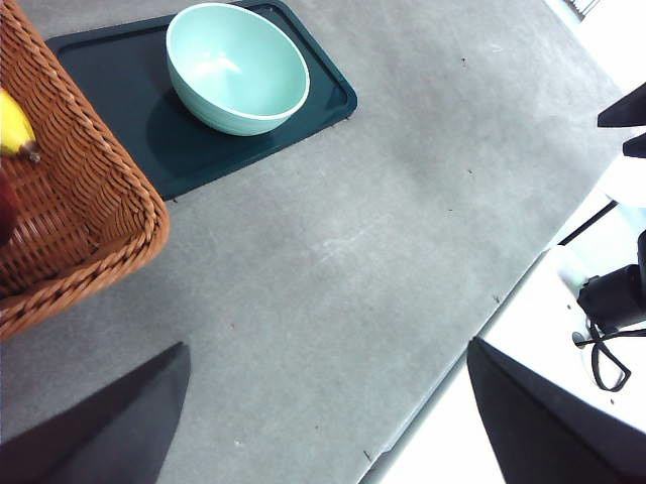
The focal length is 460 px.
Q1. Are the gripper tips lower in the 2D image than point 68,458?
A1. No.

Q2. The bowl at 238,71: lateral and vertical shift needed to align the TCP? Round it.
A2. It needs 9 centimetres to the left and 7 centimetres up.

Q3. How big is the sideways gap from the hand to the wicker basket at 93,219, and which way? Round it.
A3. Should be 16 centimetres to the left.

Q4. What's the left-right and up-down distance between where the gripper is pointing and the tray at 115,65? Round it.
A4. About 18 centimetres to the left and 8 centimetres up.

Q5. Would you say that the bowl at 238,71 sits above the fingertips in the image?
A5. Yes.

